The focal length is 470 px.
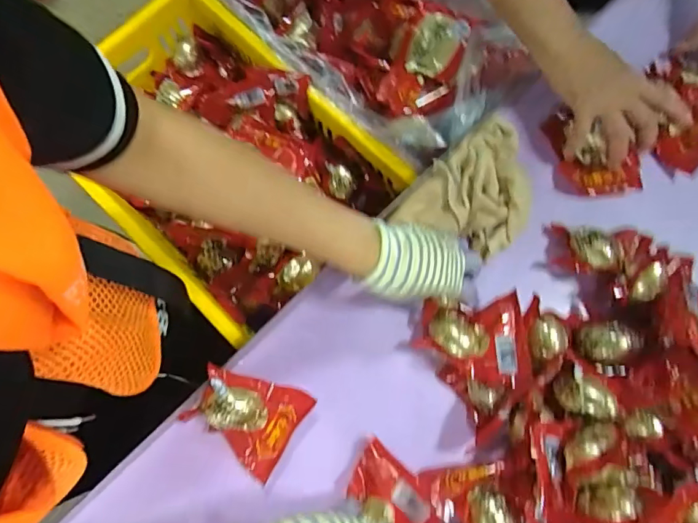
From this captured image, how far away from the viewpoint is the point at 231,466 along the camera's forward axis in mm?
486

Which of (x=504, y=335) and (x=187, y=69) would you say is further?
(x=187, y=69)

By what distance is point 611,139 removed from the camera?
52.3 cm

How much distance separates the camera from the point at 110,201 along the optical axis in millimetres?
559

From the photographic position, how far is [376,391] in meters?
0.504

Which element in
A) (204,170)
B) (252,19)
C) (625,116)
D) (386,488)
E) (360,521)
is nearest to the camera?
(204,170)

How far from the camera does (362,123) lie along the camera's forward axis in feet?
1.910

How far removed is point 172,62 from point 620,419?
0.726 metres

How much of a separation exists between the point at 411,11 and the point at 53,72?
1.585 feet

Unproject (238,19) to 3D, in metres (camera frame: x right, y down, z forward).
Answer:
(-0.151, -0.332, 0.643)

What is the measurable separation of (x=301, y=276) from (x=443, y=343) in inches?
7.77

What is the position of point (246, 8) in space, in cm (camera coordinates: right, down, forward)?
(-13.7, -34.0, 63.0)

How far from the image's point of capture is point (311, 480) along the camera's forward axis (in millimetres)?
480

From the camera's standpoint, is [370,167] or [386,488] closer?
[386,488]

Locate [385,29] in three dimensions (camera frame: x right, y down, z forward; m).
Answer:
(0.049, -0.312, 0.629)

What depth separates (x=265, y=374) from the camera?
1.664ft

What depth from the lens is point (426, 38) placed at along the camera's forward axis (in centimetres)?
60.5

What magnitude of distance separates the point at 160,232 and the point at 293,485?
370 millimetres

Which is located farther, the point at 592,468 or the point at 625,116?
the point at 625,116

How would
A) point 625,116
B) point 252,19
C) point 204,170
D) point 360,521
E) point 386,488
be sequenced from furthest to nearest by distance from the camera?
point 252,19 → point 625,116 → point 386,488 → point 360,521 → point 204,170

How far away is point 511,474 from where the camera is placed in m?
0.463

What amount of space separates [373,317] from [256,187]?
220mm

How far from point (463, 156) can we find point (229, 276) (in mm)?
328
